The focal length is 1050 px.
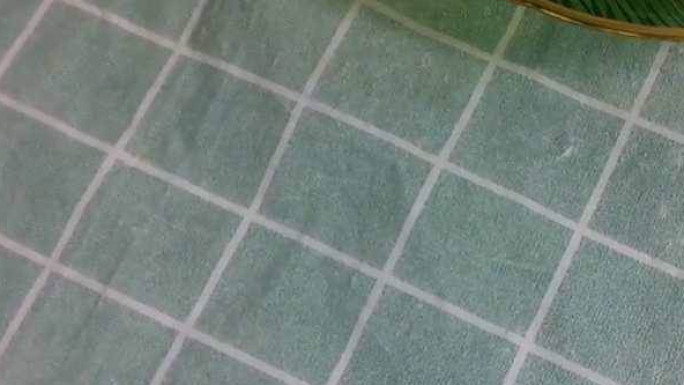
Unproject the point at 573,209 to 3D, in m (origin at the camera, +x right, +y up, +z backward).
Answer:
(0.071, -0.005, -0.316)

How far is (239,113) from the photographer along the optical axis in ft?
1.12

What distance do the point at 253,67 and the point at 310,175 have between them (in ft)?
0.13

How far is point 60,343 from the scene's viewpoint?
0.33 m

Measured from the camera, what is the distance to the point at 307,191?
0.33 m

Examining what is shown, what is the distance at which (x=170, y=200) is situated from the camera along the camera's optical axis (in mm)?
339

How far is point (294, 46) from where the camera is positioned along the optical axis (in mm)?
344

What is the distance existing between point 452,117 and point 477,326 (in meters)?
0.07

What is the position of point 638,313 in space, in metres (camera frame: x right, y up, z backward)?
(0.088, -0.036, -0.303)

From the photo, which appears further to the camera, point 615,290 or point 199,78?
point 199,78

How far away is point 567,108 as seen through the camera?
1.072ft

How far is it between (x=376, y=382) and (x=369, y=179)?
0.06m

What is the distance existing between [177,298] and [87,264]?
0.101 feet

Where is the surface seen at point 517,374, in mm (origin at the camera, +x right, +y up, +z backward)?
(51, -54, -304)

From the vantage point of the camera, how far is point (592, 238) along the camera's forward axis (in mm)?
313

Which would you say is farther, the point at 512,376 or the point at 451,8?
the point at 451,8

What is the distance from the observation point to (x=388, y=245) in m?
0.32

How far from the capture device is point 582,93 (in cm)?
32.7

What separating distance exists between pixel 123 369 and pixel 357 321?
7.2 cm

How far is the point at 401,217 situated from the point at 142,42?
0.345 ft
